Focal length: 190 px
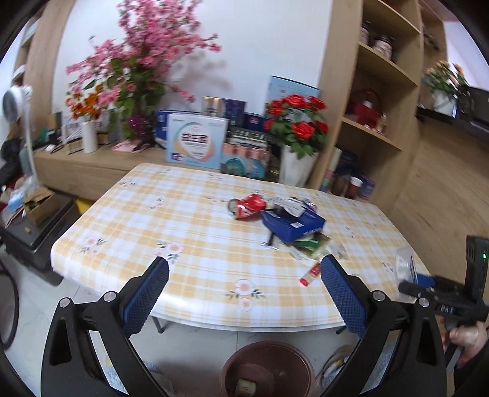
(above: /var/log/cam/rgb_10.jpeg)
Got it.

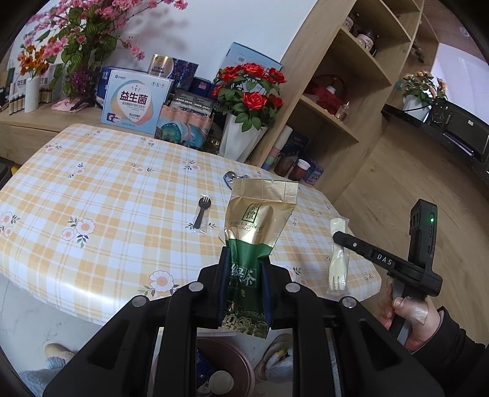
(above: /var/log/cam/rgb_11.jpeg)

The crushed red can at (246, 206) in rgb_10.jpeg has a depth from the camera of 50.9 centimeters.
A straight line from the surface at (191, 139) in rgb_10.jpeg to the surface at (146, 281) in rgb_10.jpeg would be 81.3 centimeters long.
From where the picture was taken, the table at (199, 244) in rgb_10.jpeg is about 41.5 centimeters away.
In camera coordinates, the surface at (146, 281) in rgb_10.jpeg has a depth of 7.9 centimeters.
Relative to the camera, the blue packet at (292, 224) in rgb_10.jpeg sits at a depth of 46.1 centimeters.
